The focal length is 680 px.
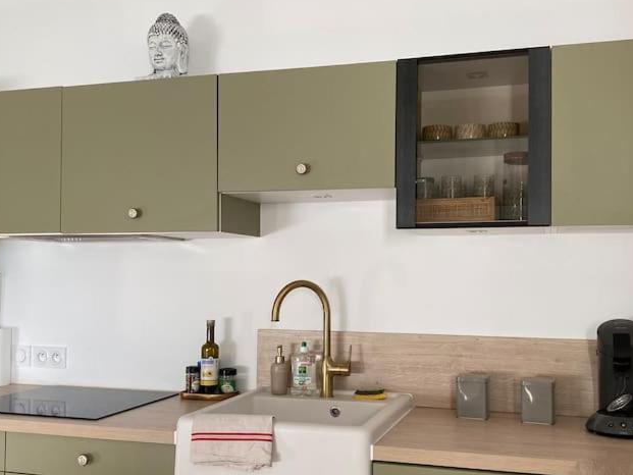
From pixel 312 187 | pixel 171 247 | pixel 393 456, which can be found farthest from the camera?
pixel 171 247

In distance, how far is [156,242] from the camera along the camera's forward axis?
8.80 feet

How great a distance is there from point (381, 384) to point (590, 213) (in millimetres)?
928

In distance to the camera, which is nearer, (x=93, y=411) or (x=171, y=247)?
(x=93, y=411)

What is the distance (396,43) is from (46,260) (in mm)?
1649

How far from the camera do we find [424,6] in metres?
2.45

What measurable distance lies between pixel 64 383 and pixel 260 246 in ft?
3.31

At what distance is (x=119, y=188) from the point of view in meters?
2.36

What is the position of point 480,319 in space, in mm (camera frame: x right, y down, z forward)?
(560, 280, 2296)

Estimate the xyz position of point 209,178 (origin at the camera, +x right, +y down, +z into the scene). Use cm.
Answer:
(-35, -19, 226)

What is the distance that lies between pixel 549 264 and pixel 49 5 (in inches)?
89.4

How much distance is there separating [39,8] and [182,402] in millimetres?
1765

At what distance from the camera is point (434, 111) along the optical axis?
207cm

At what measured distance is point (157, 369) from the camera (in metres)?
2.67

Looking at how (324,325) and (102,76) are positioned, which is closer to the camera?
(324,325)

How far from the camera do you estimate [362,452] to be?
175cm

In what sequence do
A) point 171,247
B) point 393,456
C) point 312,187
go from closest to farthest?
point 393,456 < point 312,187 < point 171,247

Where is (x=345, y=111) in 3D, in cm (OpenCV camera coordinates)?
(9, -39, 213)

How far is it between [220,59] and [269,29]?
0.73ft

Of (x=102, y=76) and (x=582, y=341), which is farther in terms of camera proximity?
(x=102, y=76)

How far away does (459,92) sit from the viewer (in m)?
2.08

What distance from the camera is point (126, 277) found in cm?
273

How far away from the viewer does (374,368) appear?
2381 mm
